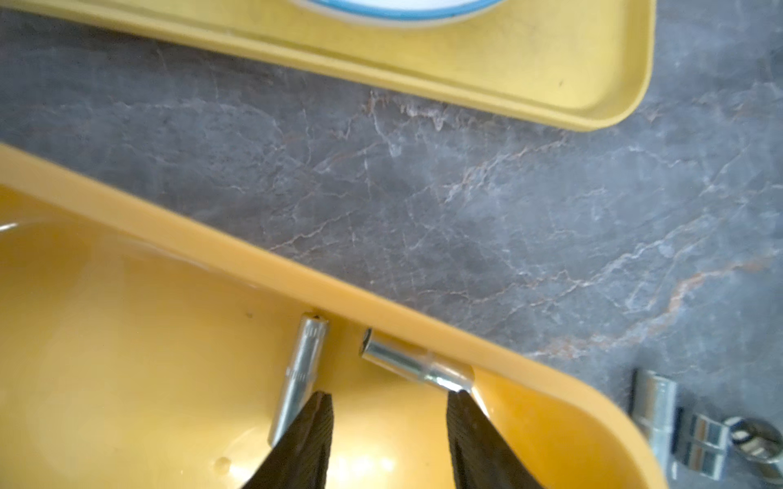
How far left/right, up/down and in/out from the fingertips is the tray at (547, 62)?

right by 7.9 centimeters / up by 10.4 centimeters / forward by 9.8 centimeters

